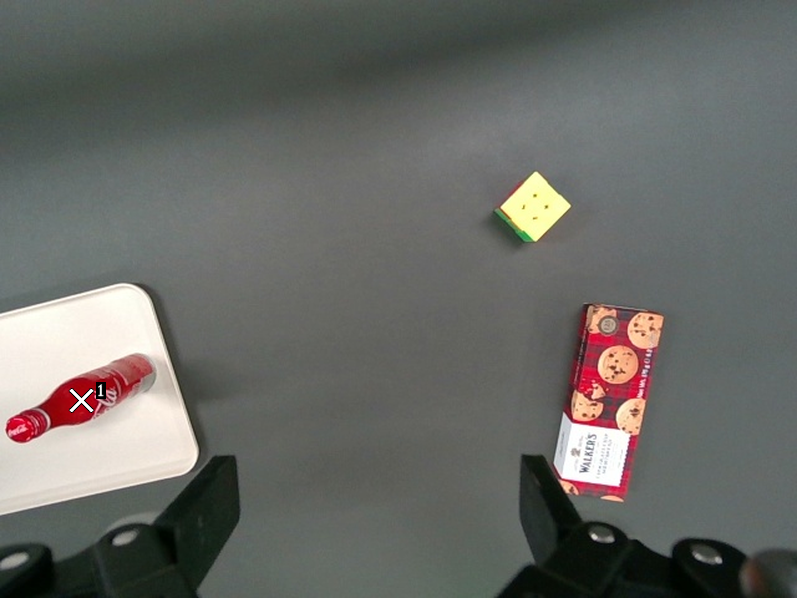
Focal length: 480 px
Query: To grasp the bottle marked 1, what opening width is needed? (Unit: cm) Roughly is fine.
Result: 5
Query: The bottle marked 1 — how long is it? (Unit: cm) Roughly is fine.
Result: 18
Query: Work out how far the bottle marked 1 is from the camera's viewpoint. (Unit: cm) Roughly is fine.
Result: 51
